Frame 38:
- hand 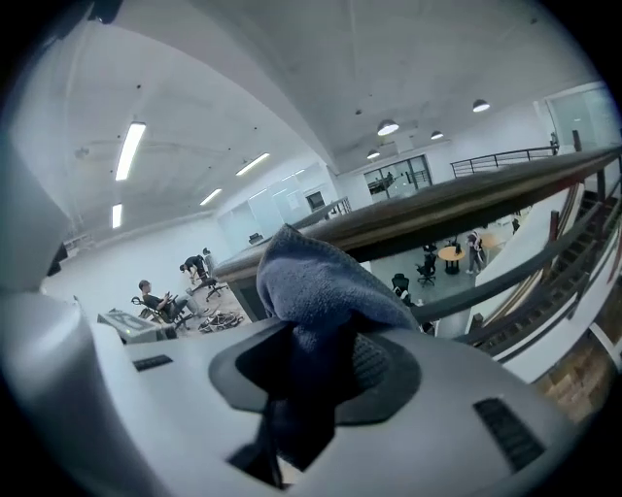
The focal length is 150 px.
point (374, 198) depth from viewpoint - 7.6 m.
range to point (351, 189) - 7.6 m.
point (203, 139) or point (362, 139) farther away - Point (362, 139).
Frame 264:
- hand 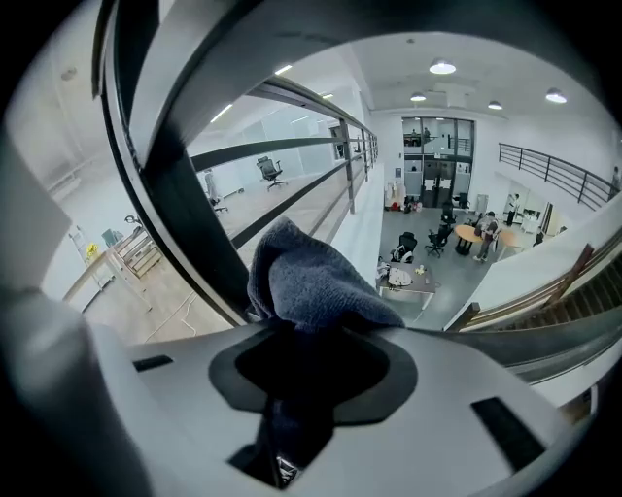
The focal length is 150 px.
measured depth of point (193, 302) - 1.1 m.
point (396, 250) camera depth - 3.9 m.
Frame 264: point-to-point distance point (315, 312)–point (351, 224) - 1.3 m.
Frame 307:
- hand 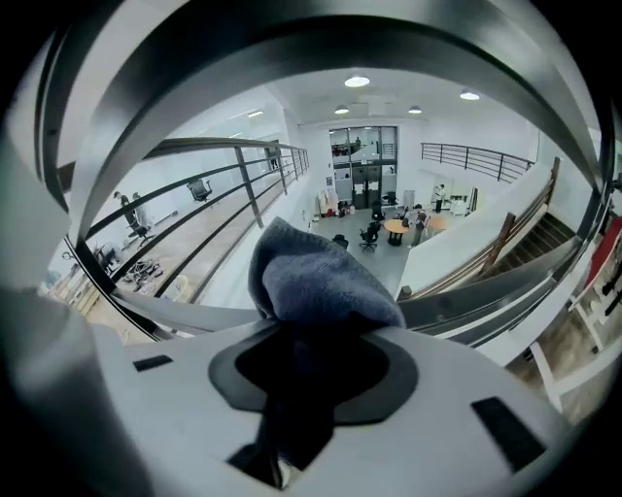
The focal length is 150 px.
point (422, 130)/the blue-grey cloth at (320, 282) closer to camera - The blue-grey cloth at (320, 282).
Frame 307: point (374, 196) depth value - 7.9 m.
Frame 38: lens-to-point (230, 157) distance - 4.3 m.
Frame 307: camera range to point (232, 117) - 3.5 m.
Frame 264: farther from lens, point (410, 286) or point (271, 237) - Point (410, 286).
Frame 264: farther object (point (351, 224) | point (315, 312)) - Point (351, 224).
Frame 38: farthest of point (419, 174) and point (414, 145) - Point (419, 174).
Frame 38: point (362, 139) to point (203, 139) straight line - 5.5 m.
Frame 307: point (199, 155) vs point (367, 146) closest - Point (199, 155).
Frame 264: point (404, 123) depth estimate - 5.0 m.
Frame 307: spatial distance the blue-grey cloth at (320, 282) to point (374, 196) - 9.0 m.
